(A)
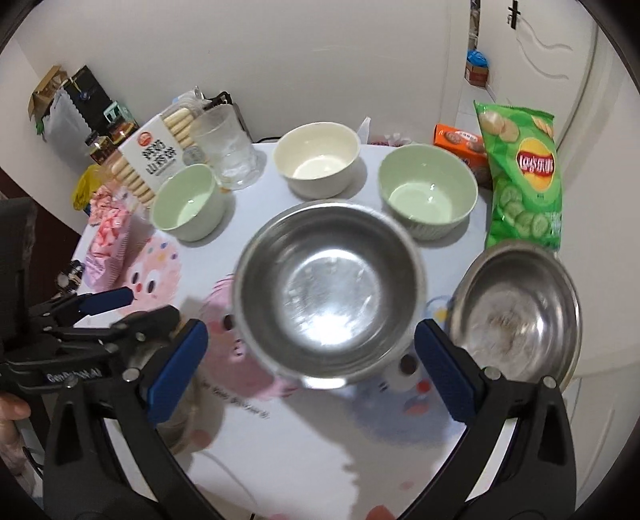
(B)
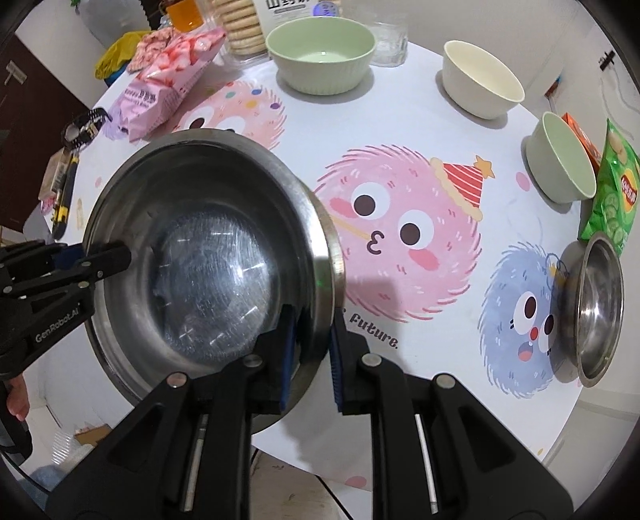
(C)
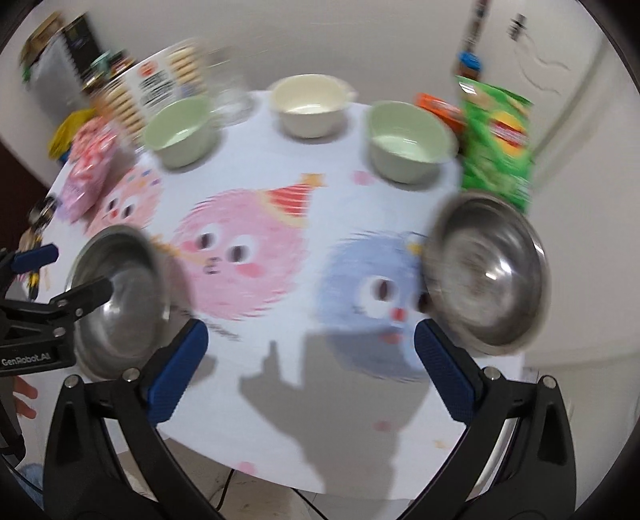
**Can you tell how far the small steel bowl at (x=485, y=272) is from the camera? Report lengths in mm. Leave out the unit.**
254

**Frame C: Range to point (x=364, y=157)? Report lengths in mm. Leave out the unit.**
318

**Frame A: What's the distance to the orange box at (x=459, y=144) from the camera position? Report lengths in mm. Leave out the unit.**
253

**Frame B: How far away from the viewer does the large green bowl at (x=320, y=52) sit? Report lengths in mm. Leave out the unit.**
236

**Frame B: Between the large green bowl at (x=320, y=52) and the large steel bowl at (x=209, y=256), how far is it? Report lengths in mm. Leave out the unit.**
278

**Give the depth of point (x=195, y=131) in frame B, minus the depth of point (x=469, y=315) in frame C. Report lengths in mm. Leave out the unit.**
-116

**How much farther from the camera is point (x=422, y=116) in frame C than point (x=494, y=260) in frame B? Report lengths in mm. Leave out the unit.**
92

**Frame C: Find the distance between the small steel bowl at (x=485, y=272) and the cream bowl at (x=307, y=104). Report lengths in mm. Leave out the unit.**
362

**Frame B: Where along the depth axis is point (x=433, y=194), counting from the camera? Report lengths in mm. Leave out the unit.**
201

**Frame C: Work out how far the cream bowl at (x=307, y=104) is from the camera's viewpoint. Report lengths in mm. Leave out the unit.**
349

